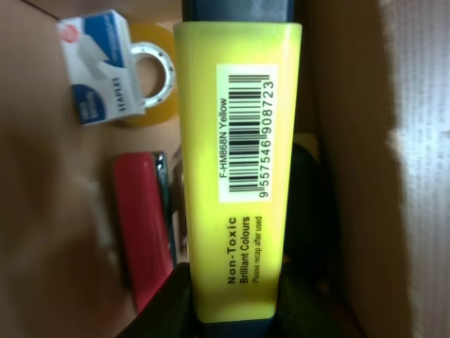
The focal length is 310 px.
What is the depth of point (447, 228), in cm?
19.4
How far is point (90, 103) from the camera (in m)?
0.157
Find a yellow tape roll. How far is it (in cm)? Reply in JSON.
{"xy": [151, 33], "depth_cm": 17.1}
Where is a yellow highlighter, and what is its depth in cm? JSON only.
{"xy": [237, 36], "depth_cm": 5.8}
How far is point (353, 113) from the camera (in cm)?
12.4
